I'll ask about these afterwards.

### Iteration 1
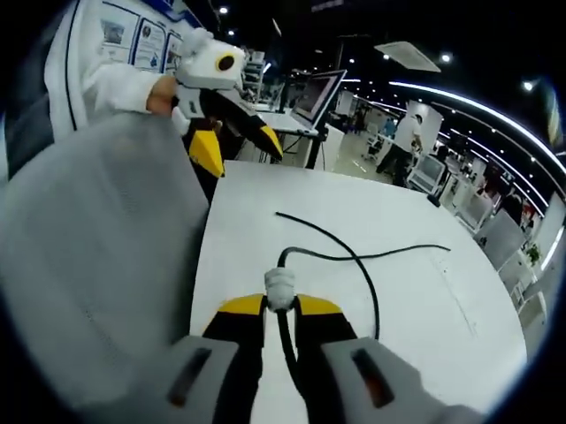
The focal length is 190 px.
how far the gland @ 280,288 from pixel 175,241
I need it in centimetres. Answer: 22.6 centimeters

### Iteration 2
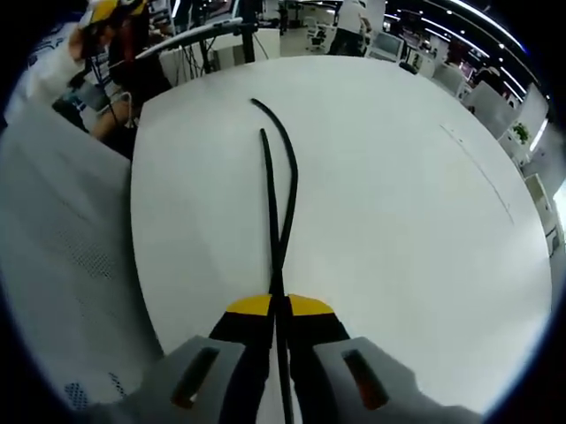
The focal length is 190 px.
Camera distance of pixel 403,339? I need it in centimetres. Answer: 10.3 centimeters
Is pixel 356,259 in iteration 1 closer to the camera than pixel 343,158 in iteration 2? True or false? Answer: false
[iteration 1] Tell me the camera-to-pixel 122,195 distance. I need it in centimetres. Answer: 17.3 centimeters
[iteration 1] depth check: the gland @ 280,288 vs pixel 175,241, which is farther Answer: pixel 175,241
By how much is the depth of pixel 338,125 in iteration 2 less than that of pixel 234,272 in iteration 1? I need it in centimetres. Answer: 4.5 centimeters
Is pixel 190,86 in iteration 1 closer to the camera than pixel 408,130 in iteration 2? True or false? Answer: true
